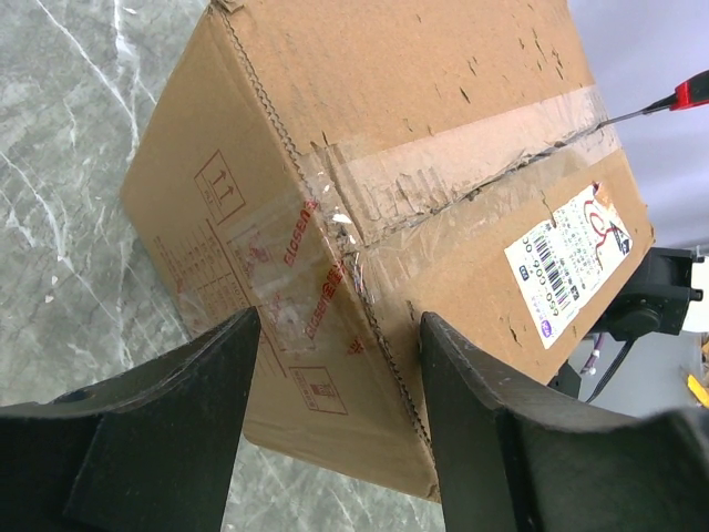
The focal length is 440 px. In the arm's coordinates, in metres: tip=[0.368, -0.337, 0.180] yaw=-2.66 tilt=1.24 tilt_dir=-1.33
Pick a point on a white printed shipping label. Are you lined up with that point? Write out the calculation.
White printed shipping label: at (565, 259)
Where the gripper would land, going straight down: (335, 320)
Gap right in the picture ≈ 0.126 m
Gap up in the picture ≈ 0.042 m
Picture right, in the arm's axes = (cos(yaw), sin(yaw)) = (cos(-2.66), sin(-2.66)) = (-0.886, -0.463)
Picture up, in the arm's axes = (-sin(yaw), cos(yaw)) = (0.463, -0.886)
Move = gap right × picture right + gap up × picture up = 0.126 × (-0.886, -0.463) + 0.042 × (0.463, -0.886) = (-0.092, -0.096) m
New position = tip + move = (0.368, -0.337) + (-0.092, -0.096) = (0.276, -0.433) m
Distance to move = √((-0.092)² + (-0.096)²) = 0.133 m
Lined up (within 0.02 m)? 0.133 ≥ 0.02, so no
